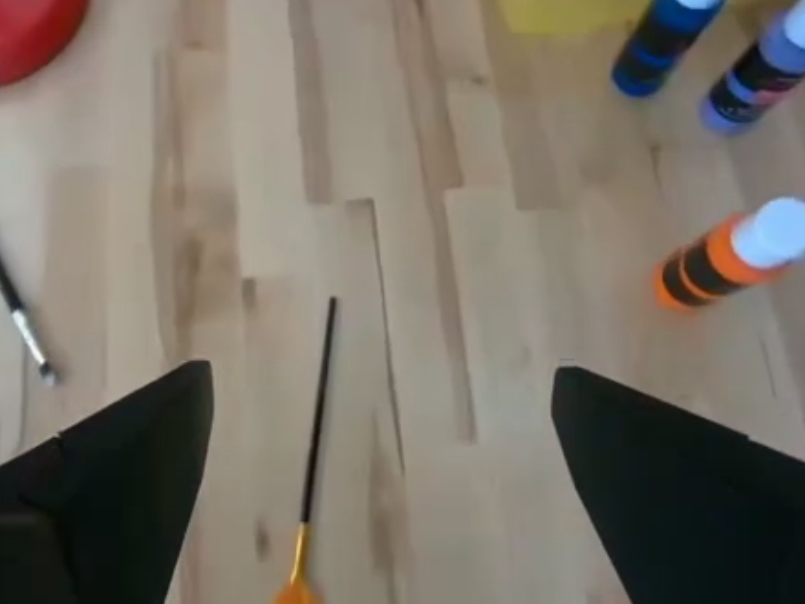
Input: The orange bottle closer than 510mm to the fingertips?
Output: Yes.
